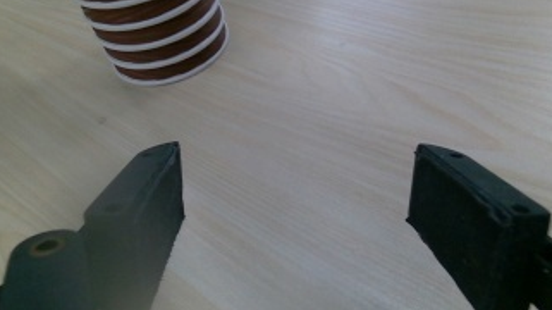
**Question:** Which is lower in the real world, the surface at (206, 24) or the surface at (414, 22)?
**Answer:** The surface at (414, 22) is lower.

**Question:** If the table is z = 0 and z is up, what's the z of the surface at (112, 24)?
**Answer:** It's 46 millimeters up.

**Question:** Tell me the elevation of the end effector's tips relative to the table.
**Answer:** The drop is 62 millimeters.

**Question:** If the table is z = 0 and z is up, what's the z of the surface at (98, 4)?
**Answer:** Its height is 59 millimeters.

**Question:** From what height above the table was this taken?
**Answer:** It's 153 millimeters up.

